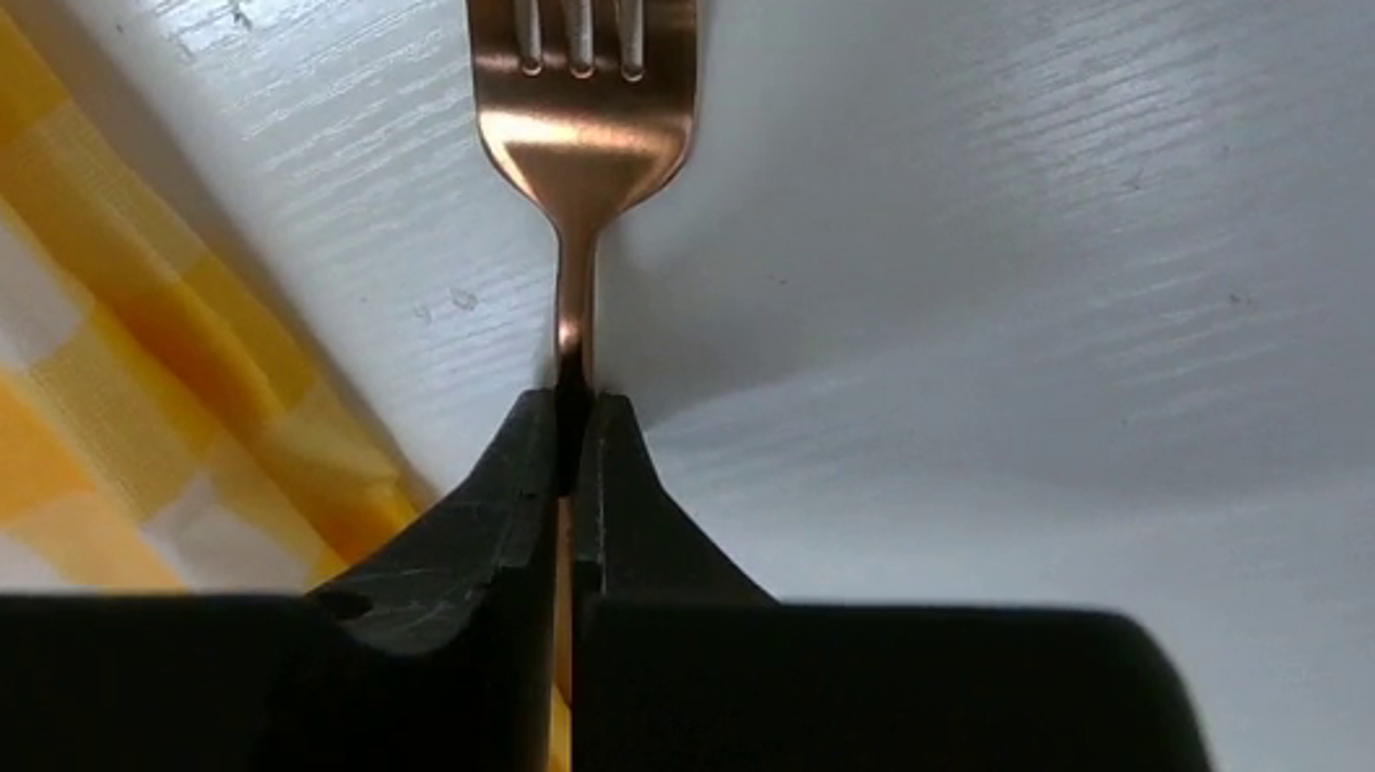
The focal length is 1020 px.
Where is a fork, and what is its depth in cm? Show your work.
Position in the image: (586, 131)
Edge pixels: (473, 83), (695, 61)
Size in the image = √((695 - 473)² + (83 - 61)²) = 223 px
Real size ≈ 2.5 cm
Depth = focal length · real size / size in the image = 1020 · 2.5 / 223 = 11.4 cm
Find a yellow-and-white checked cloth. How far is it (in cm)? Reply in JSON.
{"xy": [27, 391], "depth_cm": 13.3}
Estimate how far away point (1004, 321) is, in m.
0.13
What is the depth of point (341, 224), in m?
0.14
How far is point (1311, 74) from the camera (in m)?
0.11
